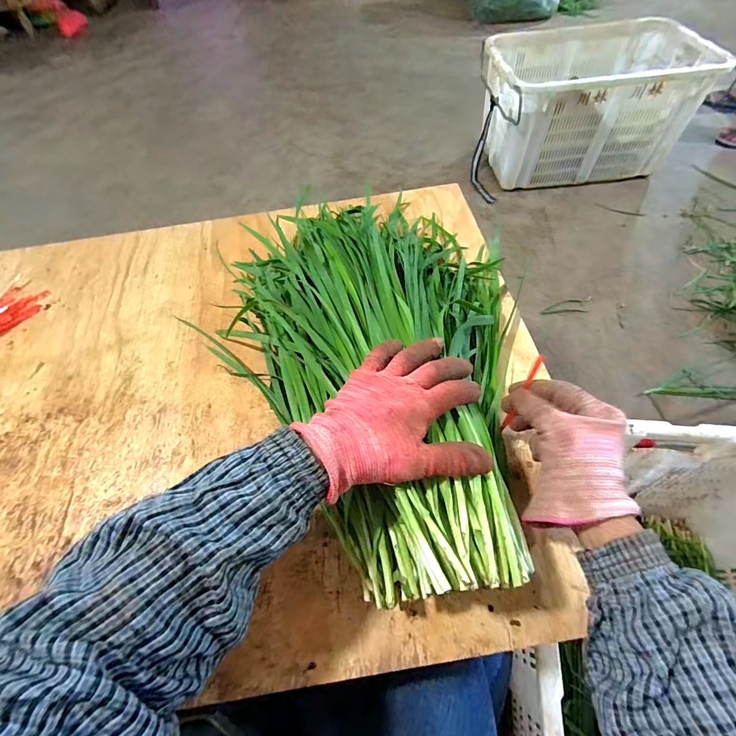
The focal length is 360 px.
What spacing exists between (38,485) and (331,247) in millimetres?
397

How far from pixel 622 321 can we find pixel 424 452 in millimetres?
1103

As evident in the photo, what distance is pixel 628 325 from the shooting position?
105.4 centimetres

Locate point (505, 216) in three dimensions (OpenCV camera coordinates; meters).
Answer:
(0.495, -0.538, 1.294)

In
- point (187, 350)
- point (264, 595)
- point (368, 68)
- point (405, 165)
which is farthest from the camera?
point (368, 68)

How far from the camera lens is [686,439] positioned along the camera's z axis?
515 mm

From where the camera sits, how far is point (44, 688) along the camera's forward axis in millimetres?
163

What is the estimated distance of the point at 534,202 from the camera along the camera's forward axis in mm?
1338

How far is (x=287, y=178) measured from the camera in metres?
1.645

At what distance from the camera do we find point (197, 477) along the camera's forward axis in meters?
0.249

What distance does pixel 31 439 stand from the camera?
40.3 cm

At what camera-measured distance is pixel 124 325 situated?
1.574ft

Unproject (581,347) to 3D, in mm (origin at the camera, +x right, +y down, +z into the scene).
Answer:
(604, -57, 1017)

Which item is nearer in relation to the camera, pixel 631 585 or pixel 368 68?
pixel 631 585

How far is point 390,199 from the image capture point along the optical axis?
0.573 m

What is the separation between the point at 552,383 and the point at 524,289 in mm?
911

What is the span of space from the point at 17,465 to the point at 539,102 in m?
1.496

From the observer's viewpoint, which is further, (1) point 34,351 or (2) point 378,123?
(2) point 378,123

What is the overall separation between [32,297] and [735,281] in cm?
169.4

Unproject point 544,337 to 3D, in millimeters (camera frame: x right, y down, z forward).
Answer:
(499, -83, 1016)

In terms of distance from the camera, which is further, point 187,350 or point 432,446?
point 187,350

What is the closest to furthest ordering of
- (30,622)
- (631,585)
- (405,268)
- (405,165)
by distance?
(30,622), (631,585), (405,268), (405,165)

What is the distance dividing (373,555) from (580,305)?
1.093 metres
